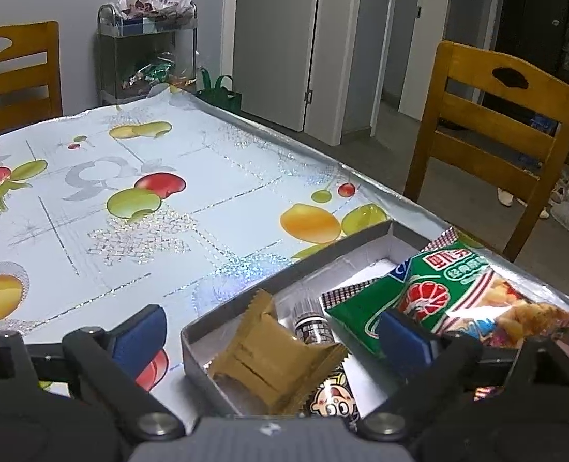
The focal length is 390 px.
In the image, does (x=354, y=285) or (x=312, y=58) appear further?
(x=312, y=58)

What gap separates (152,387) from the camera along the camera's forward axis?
0.20 meters

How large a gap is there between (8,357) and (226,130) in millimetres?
440

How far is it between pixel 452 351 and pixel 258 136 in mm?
399

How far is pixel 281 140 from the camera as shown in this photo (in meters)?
0.43

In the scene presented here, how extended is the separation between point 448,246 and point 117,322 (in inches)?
8.47

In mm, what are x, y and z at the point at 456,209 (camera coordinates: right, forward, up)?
(922, 1905, 108)

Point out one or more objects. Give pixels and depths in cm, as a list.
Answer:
- table (55, 210): 32.3 cm
- brown snack packet (271, 360): 17.8 cm
- small dark packet (310, 323): 21.9 cm
- green cracker bag (432, 293): 18.2 cm
- grey box (210, 323): 20.2 cm

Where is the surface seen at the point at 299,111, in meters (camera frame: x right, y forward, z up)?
(0.107, 2.489, 0.803)

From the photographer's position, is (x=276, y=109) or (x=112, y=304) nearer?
(x=112, y=304)

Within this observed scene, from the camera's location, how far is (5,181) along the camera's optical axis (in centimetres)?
35.7

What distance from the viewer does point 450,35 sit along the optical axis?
8.943 feet

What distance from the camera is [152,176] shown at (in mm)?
387

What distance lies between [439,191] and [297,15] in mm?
1399

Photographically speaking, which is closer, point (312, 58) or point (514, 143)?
point (514, 143)

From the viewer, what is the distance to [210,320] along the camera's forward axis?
202mm

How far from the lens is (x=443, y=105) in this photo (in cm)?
89.5

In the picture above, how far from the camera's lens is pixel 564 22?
2.40 meters
